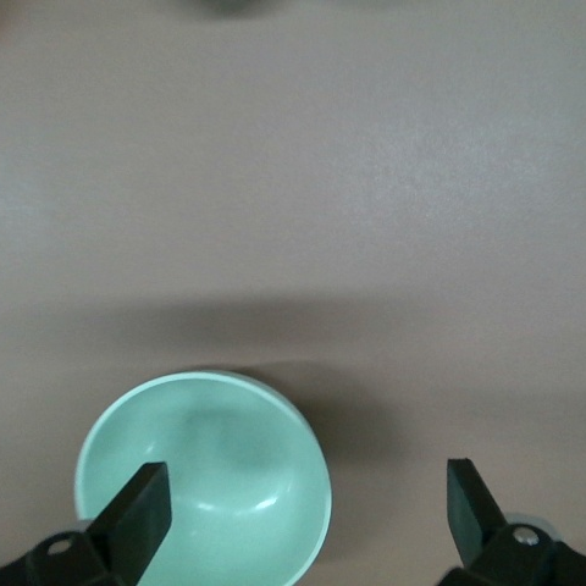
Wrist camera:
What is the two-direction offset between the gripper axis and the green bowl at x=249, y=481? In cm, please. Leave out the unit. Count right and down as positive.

[-4.5, 7.1]

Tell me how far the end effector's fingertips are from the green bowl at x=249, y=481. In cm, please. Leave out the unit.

14.7

